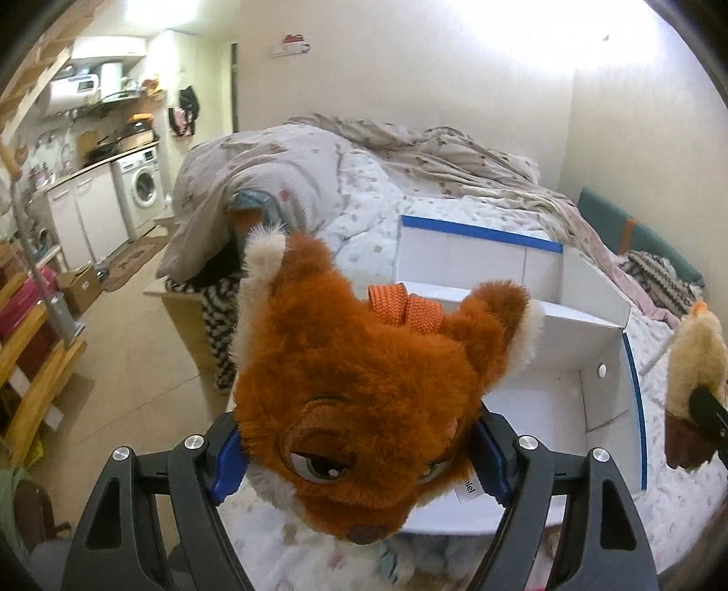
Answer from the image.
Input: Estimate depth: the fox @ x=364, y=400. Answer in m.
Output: 0.072 m
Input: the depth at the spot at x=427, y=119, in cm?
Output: 130.5 cm
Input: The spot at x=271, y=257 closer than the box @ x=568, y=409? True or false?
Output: True
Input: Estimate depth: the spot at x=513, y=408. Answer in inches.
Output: 13.1 in
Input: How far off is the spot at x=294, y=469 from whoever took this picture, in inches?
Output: 3.0 in
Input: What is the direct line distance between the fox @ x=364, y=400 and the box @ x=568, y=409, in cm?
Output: 42.1 cm
